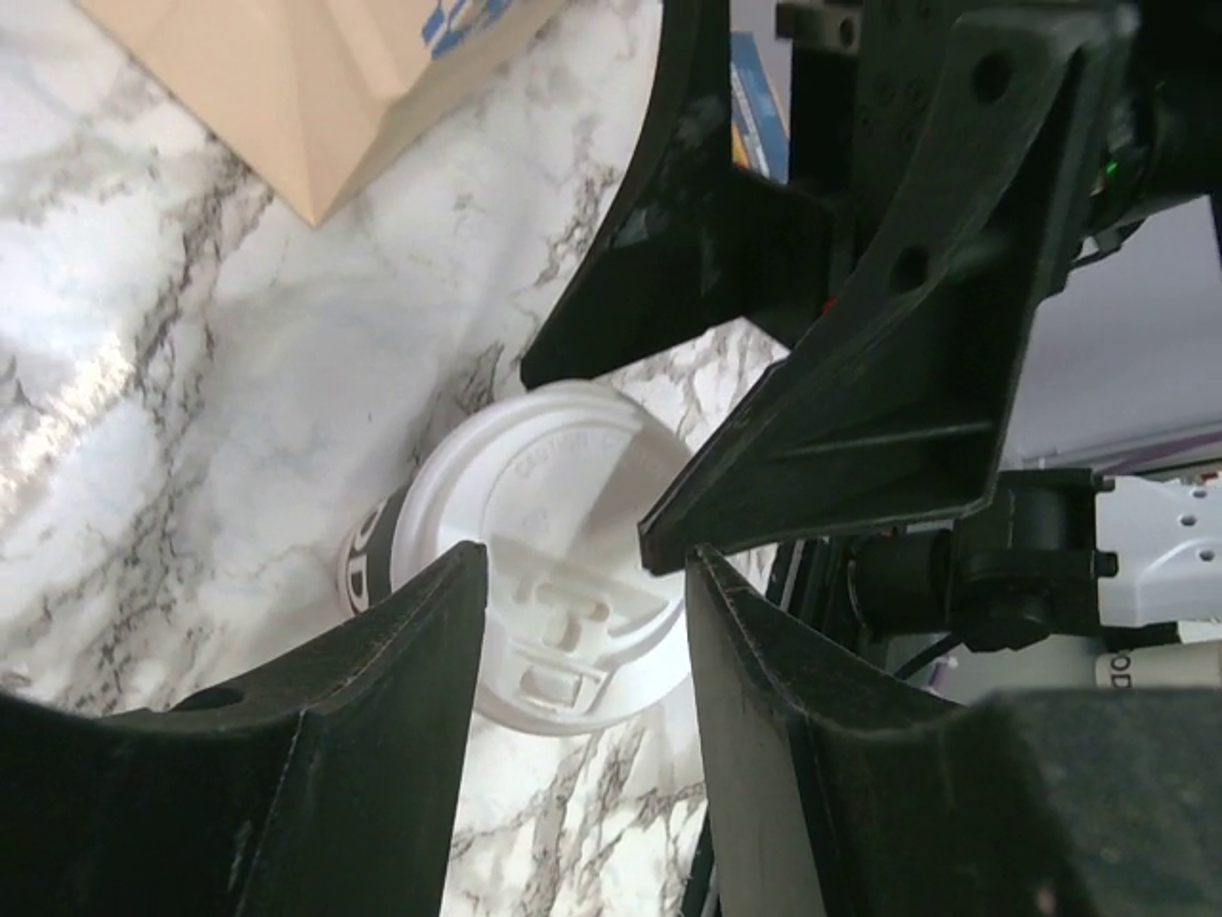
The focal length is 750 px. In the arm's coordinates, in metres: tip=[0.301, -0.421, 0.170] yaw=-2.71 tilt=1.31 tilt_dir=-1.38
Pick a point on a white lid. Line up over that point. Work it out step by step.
White lid: at (548, 476)
Going straight down, the gripper lands at: (310, 633)
Gap right in the image ≈ 0.010 m
Gap up in the image ≈ 0.027 m
Image right, in the arm's axes = (cos(yaw), sin(yaw)) = (cos(-2.71), sin(-2.71)) = (-0.908, -0.418)
Image up, in the arm's axes = (-sin(yaw), cos(yaw)) = (0.418, -0.908)
Move = gap right * image right + gap up * image up = 0.010 * (-0.908, -0.418) + 0.027 * (0.418, -0.908) = (0.002, -0.029) m
Goal = tip + move = (0.301, -0.421) + (0.002, -0.029) = (0.303, -0.450) m
Length of the move = sqrt(0.002^2 + (-0.029)^2) = 0.029 m
Already lined up (within 0.02 m)? 0.029 >= 0.02, so no
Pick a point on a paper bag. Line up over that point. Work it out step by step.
Paper bag: at (316, 90)
Going straight down, the gripper lands at: (310, 633)
Gap right in the image ≈ -0.042 m
Gap up in the image ≈ 0.165 m
Image right, in the arm's axes = (cos(yaw), sin(yaw)) = (cos(-2.71), sin(-2.71)) = (-0.908, -0.418)
Image up, in the arm's axes = (-sin(yaw), cos(yaw)) = (0.418, -0.908)
Move = gap right * image right + gap up * image up = -0.042 * (-0.908, -0.418) + 0.165 * (0.418, -0.908) = (0.107, -0.132) m
Goal = tip + move = (0.301, -0.421) + (0.107, -0.132) = (0.408, -0.553) m
Length of the move = sqrt(0.107^2 + (-0.132)^2) = 0.170 m
Already lined up (within 0.02 m)? 0.170 >= 0.02, so no
